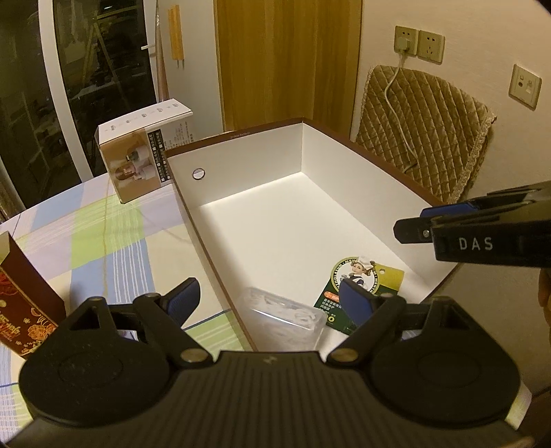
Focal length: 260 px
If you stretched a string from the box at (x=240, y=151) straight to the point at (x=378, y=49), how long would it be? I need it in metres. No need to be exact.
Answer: About 0.64 metres, straight-line.
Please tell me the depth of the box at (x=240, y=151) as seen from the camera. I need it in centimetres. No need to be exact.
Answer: Depth: 40 centimetres.
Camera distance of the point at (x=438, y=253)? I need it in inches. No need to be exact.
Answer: The point at (x=438, y=253) sits about 4 inches away.
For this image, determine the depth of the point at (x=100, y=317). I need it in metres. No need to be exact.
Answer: The point at (x=100, y=317) sits about 0.07 metres away.
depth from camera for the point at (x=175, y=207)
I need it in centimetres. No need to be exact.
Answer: I'd estimate 43 centimetres.
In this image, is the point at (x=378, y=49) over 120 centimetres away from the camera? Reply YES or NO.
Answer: NO
